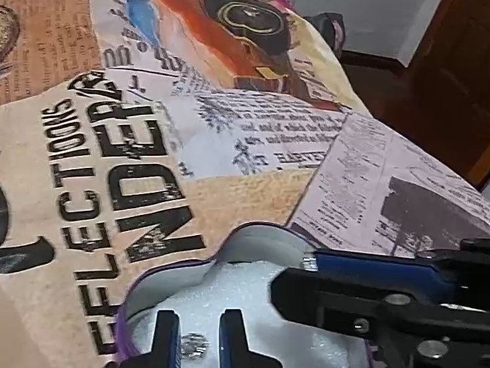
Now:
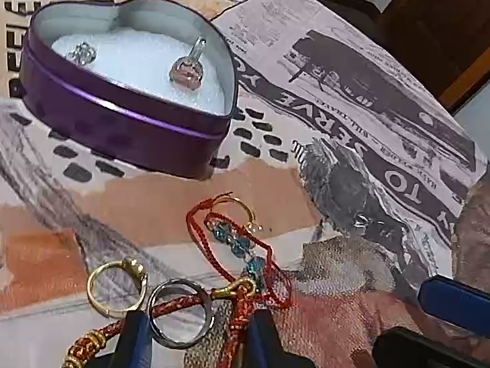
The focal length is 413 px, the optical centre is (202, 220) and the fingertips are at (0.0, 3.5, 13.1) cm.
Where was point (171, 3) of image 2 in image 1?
[266, 228]
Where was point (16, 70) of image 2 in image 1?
[106, 350]
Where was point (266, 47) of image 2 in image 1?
[358, 224]
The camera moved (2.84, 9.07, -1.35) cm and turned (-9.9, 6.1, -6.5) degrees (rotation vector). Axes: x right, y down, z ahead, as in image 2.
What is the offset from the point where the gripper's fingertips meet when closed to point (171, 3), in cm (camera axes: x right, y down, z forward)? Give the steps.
Same point in image 1: (266, 228)
Lens distortion: too large to triangulate
Estimated depth ≈ 20.1 cm
Right of the camera ≈ -1.7 cm
Down from the camera ≈ -11.7 cm
From the fingertips = (right, down, depth) − fingertips = (-1.7, -11.7, 20.1) − (0.0, 3.5, 13.1) = (-1.7, -15.2, 7.0) cm
Between the fingers? no
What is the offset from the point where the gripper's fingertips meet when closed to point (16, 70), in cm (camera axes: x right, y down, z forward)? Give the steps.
Same point in image 1: (106, 350)
Lens distortion: too large to triangulate
Estimated depth ≈ 17.2 cm
Right of the camera ≈ -8.8 cm
Down from the camera ≈ -7.1 cm
From the fingertips = (right, down, depth) − fingertips = (-8.8, -7.1, 17.2) − (0.0, 3.5, 13.1) = (-8.8, -10.6, 4.1) cm
Between the fingers? no
